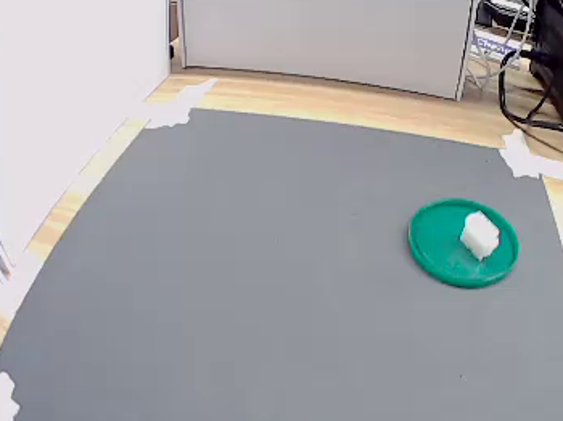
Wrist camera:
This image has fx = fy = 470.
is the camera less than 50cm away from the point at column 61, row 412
yes

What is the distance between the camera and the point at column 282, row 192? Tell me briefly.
Along the camera's viewing axis, the point at column 282, row 192 is 35.6cm out.

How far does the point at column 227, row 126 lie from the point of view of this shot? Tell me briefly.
Along the camera's viewing axis, the point at column 227, row 126 is 43.2cm out.

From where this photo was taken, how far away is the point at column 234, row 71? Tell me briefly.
In this image, the depth of the point at column 234, row 71 is roughly 53.3cm.

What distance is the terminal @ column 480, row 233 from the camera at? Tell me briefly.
The range from the camera to the terminal @ column 480, row 233 is 29.1cm.

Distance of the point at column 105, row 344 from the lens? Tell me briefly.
The point at column 105, row 344 lies at roughly 24.7cm from the camera.

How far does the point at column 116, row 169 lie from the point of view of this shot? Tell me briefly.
The camera is separated from the point at column 116, row 169 by 38.6cm.

